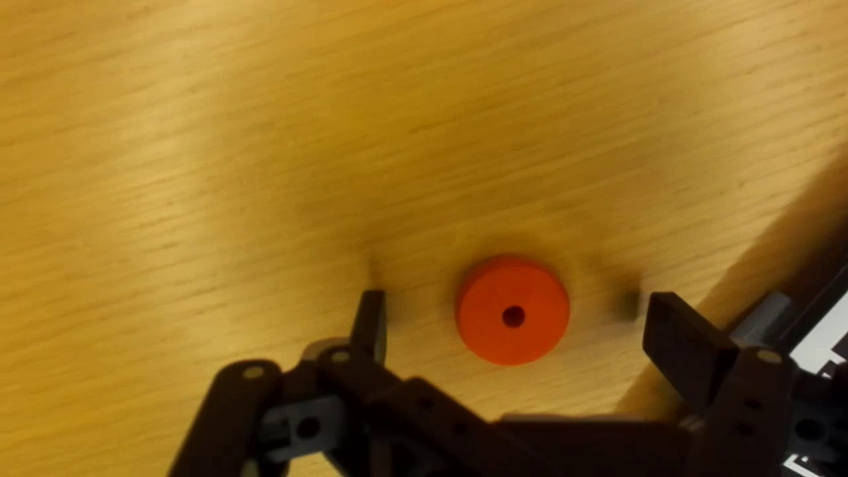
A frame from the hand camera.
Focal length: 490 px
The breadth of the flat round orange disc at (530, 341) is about 3.6 cm.
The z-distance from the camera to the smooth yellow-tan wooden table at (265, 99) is 14.3 cm.
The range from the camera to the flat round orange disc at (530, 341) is 15.7 cm.
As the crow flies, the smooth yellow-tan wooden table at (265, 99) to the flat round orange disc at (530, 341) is 11.0 cm.
